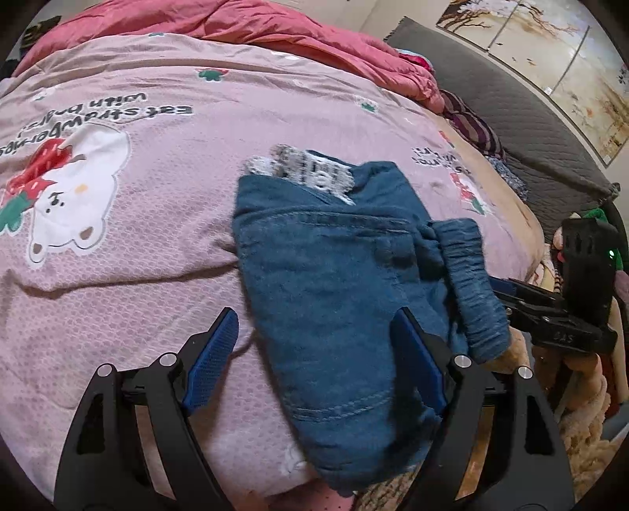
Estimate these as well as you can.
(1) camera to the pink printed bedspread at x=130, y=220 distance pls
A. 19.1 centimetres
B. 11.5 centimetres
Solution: B
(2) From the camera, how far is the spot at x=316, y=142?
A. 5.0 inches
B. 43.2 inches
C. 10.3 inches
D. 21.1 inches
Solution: C
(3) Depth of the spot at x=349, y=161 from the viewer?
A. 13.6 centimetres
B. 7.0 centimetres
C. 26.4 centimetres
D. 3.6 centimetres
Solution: C
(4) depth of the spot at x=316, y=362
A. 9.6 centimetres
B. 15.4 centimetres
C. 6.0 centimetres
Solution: A
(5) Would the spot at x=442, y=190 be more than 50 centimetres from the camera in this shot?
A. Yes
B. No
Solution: B
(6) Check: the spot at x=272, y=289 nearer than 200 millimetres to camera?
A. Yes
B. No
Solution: A
